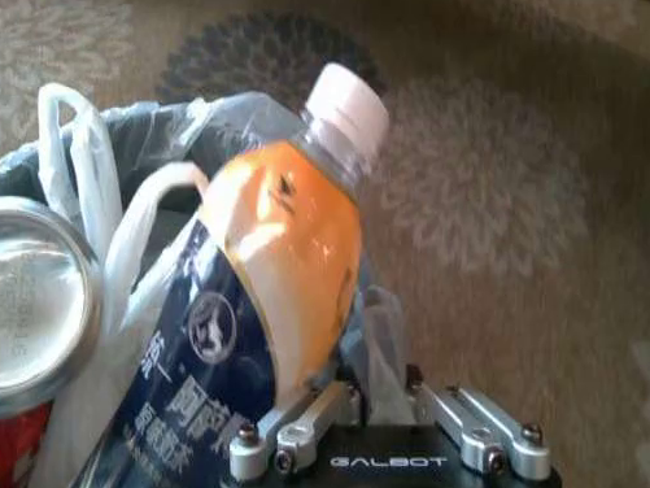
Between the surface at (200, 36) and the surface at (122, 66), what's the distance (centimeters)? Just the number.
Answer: 13.2
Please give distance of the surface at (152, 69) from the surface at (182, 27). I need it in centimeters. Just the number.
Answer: 10.5
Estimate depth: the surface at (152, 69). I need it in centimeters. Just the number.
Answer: 68.8
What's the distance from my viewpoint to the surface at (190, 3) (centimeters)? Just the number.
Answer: 79.9
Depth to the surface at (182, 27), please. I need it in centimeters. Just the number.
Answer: 75.5
